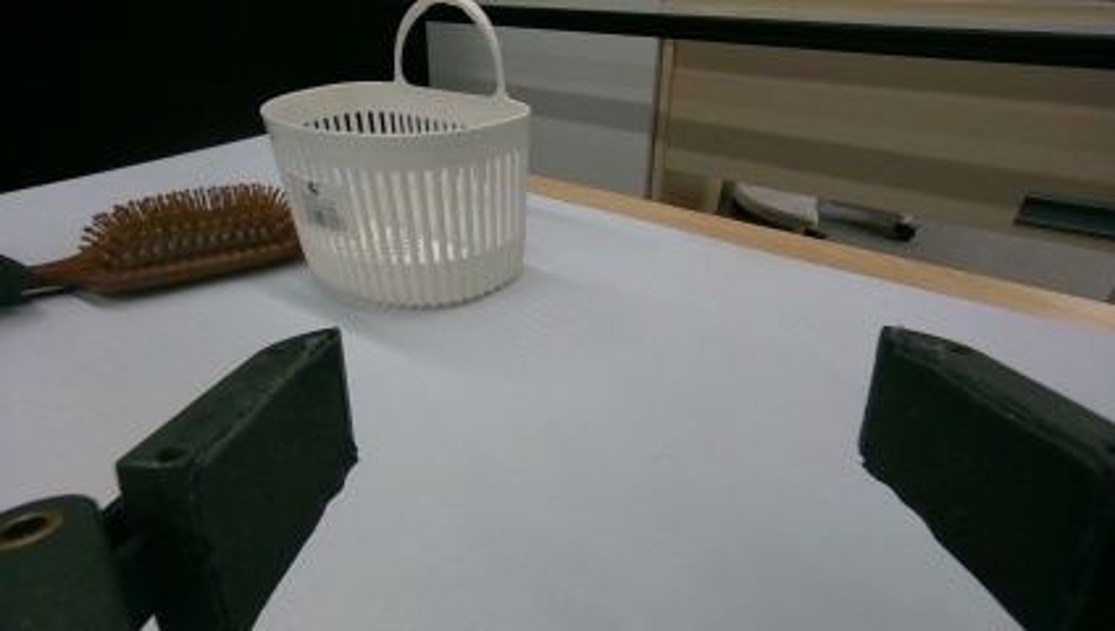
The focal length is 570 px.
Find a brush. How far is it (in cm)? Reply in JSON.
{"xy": [185, 235], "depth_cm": 36.1}
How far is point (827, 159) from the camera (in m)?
1.314
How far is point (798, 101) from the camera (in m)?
1.286
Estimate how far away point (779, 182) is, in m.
1.396
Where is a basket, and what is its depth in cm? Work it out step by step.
Pixel: (401, 198)
Edges: (289, 199), (530, 123)
Span in the image = √((530 - 289)² + (199 - 123)²) = 253 px
Physical span ≈ 13.8 cm
Depth = focal length · physical span / span in the image = 570 · 13.8 / 253 = 31.1 cm
